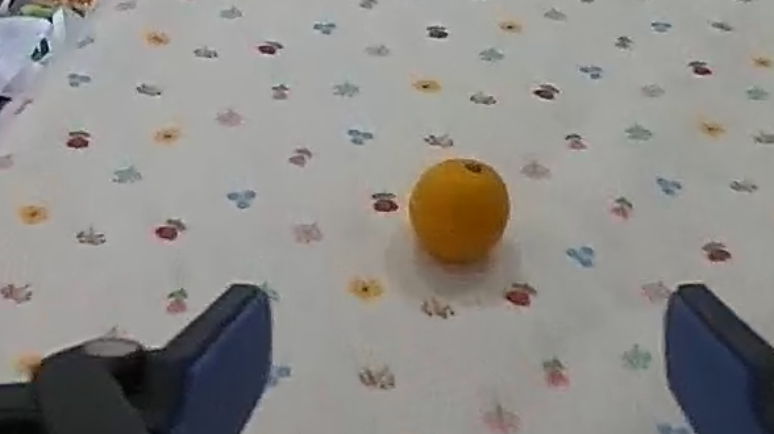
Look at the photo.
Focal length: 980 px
- Grasp planning: width of the small round orange at <457, 200>? No need to be exact. Tell me briefly.
- Maybe 2 cm.
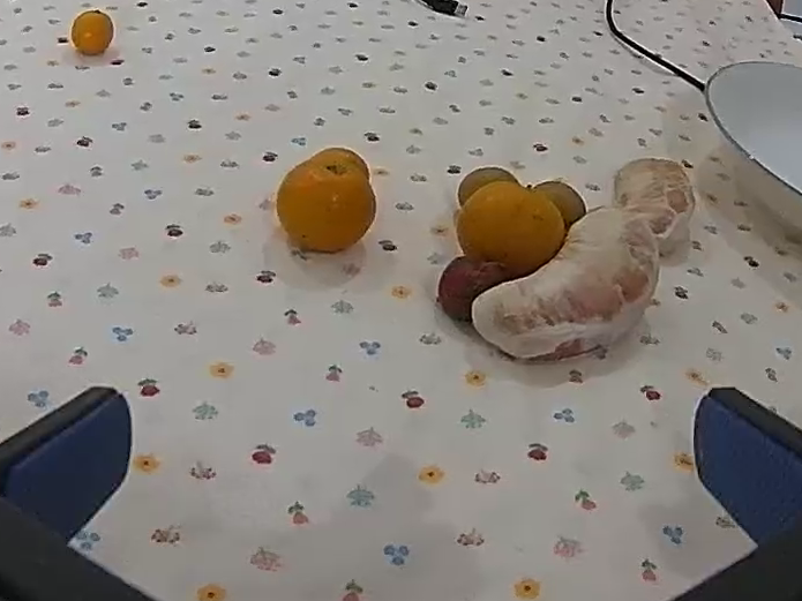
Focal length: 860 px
- Grasp planning: width of the small orange at <325, 204>? No need to be exact. Tell me briefly.
- Maybe 4 cm.
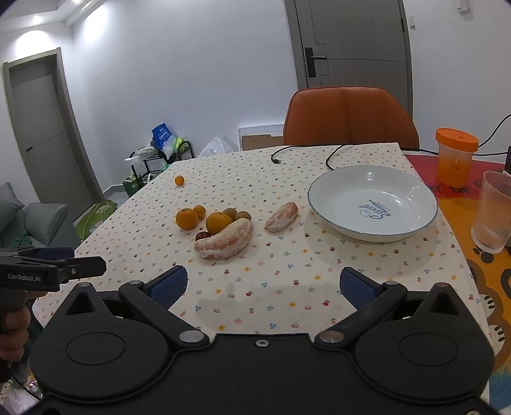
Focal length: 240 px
- Grasp planning: width of the orange at <187, 219>? No need to be exact. Tell me briefly.
- Maybe 4 cm.
